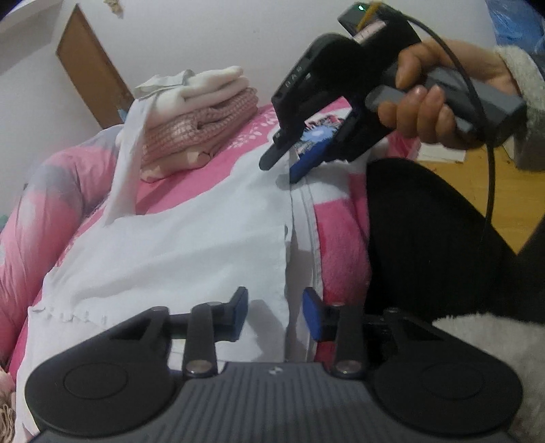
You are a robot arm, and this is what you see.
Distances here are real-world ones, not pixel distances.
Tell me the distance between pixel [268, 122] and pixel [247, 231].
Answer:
12 in
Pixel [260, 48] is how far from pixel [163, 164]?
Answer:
39 in
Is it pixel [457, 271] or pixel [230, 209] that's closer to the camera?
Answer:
Pixel [457, 271]
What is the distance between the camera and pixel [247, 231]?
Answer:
9 in
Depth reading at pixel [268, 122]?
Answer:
18 in
